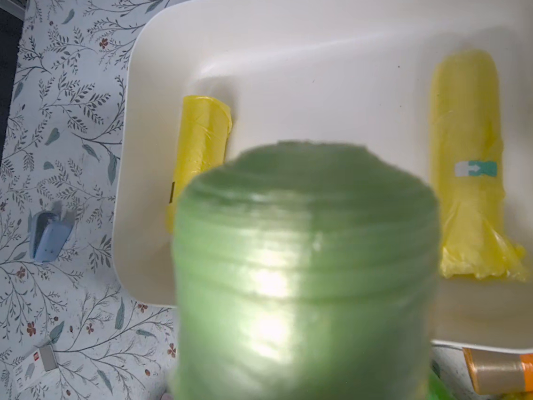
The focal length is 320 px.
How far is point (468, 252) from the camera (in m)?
0.214
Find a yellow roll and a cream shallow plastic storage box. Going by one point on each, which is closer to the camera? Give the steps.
Yellow roll: pixel (466, 128), depth ≈ 22.2 cm
Cream shallow plastic storage box: pixel (318, 47), depth ≈ 31.6 cm
Compare the depths: 22.2 < 31.6
Answer: yellow roll
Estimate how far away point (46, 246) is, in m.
0.398
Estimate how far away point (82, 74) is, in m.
0.437
